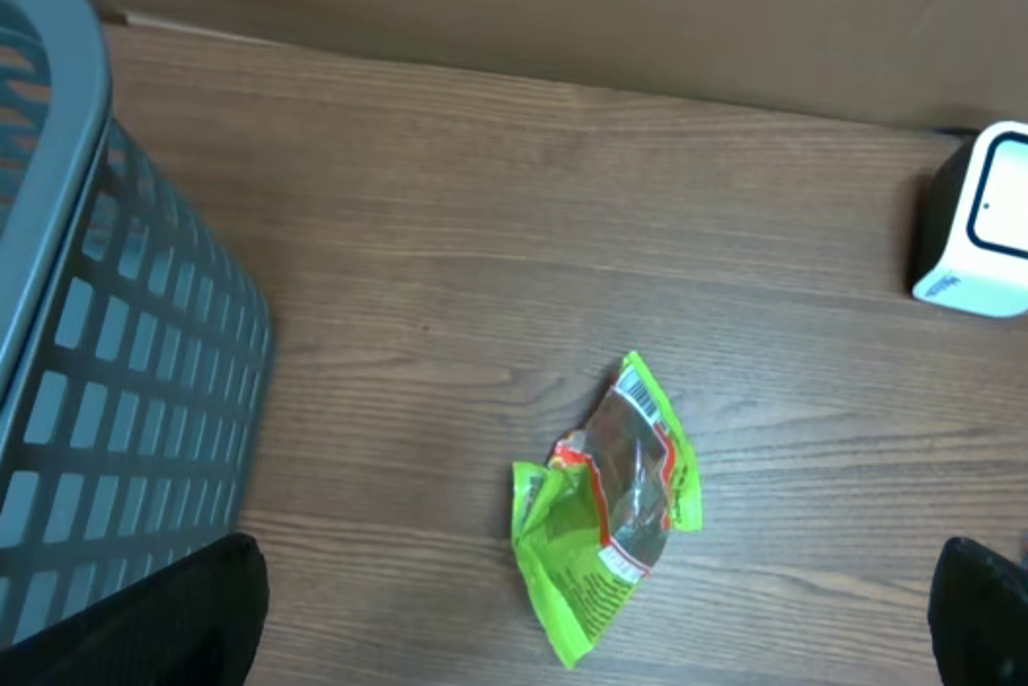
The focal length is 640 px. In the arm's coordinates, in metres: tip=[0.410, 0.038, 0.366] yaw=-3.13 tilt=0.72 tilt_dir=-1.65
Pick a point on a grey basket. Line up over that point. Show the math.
Grey basket: pixel (116, 317)
Spot straight below the gripper: (551, 531)
Offset right in the image ≈ -0.194 m
Offset up in the image ≈ 0.090 m
Image right, in the arm's axes = (cos(yaw), sin(yaw)) = (cos(-3.13), sin(-3.13)) = (-1.000, -0.012)
Image up, in the arm's axes = (-sin(yaw), cos(yaw)) = (0.012, -1.000)
Move = offset right * image right + offset up * image up = -0.194 * (-1.000, -0.012) + 0.090 * (0.012, -1.000) = (0.195, -0.088) m
Goal = tip + move = (0.410, 0.038) + (0.195, -0.088) = (0.605, -0.050) m
Length of the move = sqrt(0.195^2 + (-0.088)^2) = 0.214 m
Lined up before moving (within 0.02 m)? 0.214 >= 0.02, so no
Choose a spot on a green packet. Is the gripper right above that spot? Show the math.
Green packet: pixel (612, 493)
Spot straight below the gripper: (551, 531)
Offset right in the image ≈ 0.038 m
Offset up in the image ≈ 0.024 m
Image right, in the arm's axes = (cos(yaw), sin(yaw)) = (cos(-3.13), sin(-3.13)) = (-1.000, -0.012)
Image up, in the arm's axes = (-sin(yaw), cos(yaw)) = (0.012, -1.000)
Move = offset right * image right + offset up * image up = 0.038 * (-1.000, -0.012) + 0.024 * (0.012, -1.000) = (-0.038, -0.024) m
Goal = tip + move = (0.410, 0.038) + (-0.038, -0.024) = (0.372, 0.014) m
Length of the move = sqrt((-0.038)^2 + (-0.024)^2) = 0.045 m
Lined up (within 0.02 m)? 0.045 >= 0.02, so no
